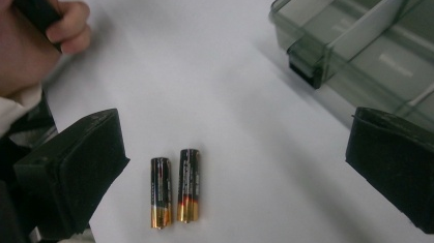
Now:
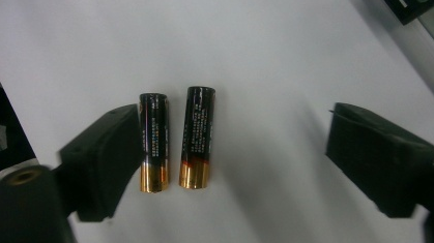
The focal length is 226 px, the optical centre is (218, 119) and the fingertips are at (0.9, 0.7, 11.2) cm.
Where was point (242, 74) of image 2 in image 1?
[217, 137]
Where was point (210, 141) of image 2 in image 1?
[197, 186]
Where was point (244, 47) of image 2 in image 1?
[217, 119]
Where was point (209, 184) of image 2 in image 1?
[200, 219]
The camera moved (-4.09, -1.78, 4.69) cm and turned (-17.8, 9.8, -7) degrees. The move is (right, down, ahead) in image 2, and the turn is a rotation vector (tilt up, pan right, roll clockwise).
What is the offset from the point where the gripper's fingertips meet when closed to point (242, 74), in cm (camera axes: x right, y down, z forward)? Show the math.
Match in image 1: (217, 137)
Lens distortion: small
Without the rotation = (217, 137) rotated by (17.8, -9.8, 7) degrees = (179, 63)
Shift in x = 179 - 242 = -63 px
Pixels from centre = 179 - 218 = -39 px
Depth = (focal length × move right - pixels from centre × move ahead) / shift = (226 × (-4.09) - (-39) × 4.69) / (-63) = (-924.34 - (-182.91)) / (-63) = -741.43 / (-63) = 11.8 cm
Right of the camera = (x - centre x) × depth / focal length = (242 - 218) × 11.8 / 226 = 1.3 cm
Down from the camera = (y - centre y) × depth / focal length = (74 - 119) × 11.8 / 226 = -2.3 cm
Offset = (right, down, depth) - fingertips = (1.3, -2.3, 11.8) - (0.9, 0.7, 11.2) = (0.4, -3.0, 0.6) cm
If I closed now, would that point be between the fingertips? no
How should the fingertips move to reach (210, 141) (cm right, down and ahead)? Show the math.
Match in image 1: (197, 186)
Lens distortion: small
Without the rotation = (197, 186) rotated by (17.8, -9.8, 7) degrees = (155, 110)
Shift in x = 155 - 210 = -55 px
Pixels from centre = 155 - 218 = -63 px
Depth = (focal length × move right - pixels from centre × move ahead) / shift = (226 × (-4.09) - (-63) × 4.69) / (-55) = (-924.34 - (-295.47)) / (-55) = -628.87 / (-55) = 11.4 cm
Right of the camera = (x - centre x) × depth / focal length = (210 - 218) × 11.4 / 226 = -0.4 cm
Down from the camera = (y - centre y) × depth / focal length = (141 - 119) × 11.4 / 226 = 1.1 cm
Offset = (right, down, depth) - fingertips = (-0.4, 1.1, 11.4) - (0.9, 0.7, 11.2) = (-1.3, 0.4, 0.2) cm
If I closed now, would that point be between the fingertips? yes
